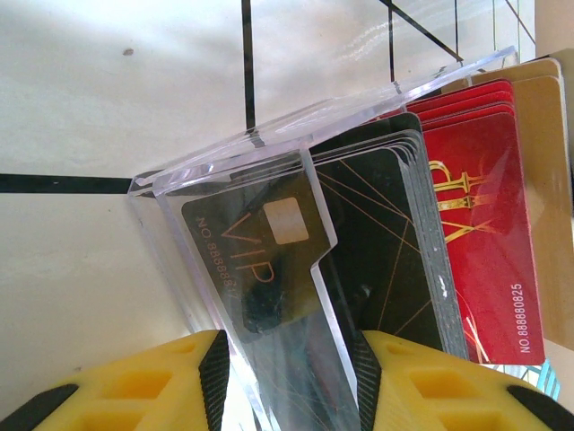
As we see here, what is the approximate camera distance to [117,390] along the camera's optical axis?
6.6 cm

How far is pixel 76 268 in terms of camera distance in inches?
3.21

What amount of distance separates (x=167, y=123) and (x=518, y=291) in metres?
0.12

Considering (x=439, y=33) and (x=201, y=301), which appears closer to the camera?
(x=201, y=301)

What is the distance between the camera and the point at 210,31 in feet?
0.35

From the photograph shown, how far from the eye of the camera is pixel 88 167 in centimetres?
8.4

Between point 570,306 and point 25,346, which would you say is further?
point 570,306

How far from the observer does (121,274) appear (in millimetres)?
89

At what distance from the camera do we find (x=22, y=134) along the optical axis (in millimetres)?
75

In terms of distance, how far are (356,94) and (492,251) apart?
9.3cm

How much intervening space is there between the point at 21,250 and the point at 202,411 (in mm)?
51

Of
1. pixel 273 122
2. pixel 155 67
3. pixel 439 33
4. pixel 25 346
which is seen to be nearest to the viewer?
pixel 25 346

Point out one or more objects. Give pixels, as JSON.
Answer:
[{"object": "clear tray", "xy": [270, 153]}]

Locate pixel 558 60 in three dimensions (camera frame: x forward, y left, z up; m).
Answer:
(0.100, -0.077, 0.044)

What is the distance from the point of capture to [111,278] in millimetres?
87

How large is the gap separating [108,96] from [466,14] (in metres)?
0.29

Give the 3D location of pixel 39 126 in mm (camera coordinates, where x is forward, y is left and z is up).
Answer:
(77, 54, 20)

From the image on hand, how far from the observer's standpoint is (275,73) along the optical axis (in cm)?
12.8
